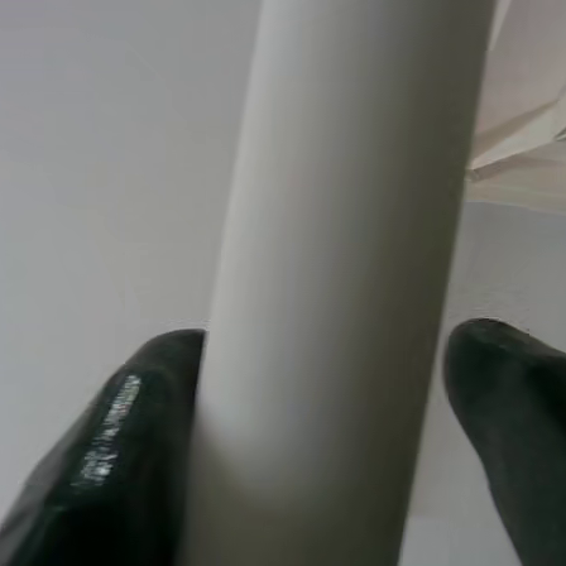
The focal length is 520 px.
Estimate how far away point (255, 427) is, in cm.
6.3
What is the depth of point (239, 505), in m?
0.064
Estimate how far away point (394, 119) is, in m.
0.063
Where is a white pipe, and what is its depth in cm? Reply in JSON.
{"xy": [364, 91], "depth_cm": 6.2}
